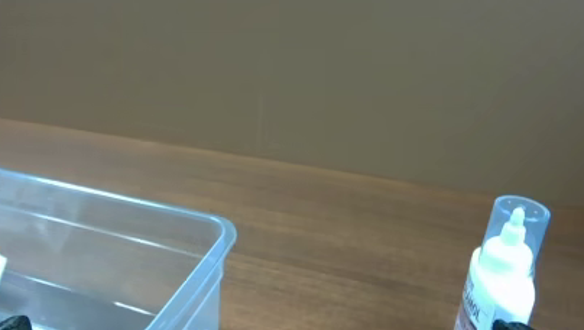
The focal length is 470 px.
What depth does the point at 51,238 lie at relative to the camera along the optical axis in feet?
1.198

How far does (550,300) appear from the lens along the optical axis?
0.419 m

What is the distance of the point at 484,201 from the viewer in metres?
0.588

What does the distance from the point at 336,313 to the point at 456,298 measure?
0.110 m

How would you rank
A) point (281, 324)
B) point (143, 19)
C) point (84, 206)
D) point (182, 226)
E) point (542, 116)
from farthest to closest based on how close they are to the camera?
point (143, 19) → point (542, 116) → point (281, 324) → point (84, 206) → point (182, 226)

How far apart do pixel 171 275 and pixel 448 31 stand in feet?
1.353

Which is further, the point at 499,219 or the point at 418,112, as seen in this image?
the point at 418,112

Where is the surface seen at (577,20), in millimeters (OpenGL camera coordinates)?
(304, 154, -510)

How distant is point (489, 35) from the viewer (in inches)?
21.17

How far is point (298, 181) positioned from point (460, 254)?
21.8cm

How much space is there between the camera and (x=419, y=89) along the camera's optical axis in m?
0.580

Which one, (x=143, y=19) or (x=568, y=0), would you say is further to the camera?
(x=143, y=19)

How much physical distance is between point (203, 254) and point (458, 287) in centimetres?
24.3

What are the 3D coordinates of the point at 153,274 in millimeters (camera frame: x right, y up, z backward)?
(-102, -81, -342)

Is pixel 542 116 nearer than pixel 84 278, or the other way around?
pixel 84 278

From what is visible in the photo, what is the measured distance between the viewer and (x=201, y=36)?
0.625m

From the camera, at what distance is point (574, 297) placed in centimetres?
42.3

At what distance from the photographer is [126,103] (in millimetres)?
696

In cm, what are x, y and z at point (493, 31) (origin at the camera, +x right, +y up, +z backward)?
(22.6, 15.0, -53.4)

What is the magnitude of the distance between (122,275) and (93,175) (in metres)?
0.268

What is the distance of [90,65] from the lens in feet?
2.255

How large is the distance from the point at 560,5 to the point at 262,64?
345 mm

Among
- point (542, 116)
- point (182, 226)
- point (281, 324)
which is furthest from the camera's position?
point (542, 116)
